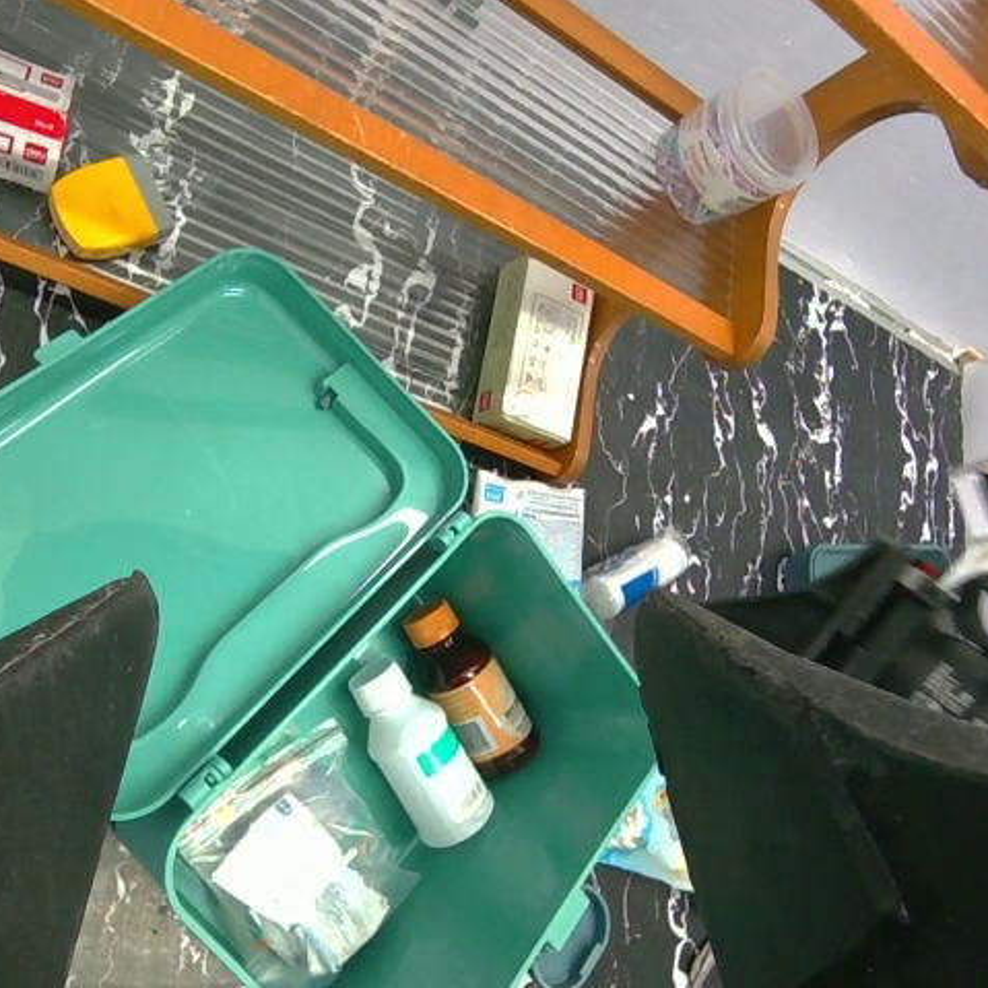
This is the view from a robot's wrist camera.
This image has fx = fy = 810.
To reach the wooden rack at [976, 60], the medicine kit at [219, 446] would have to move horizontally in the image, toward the right.
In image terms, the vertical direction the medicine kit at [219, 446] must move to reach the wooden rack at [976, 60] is up.
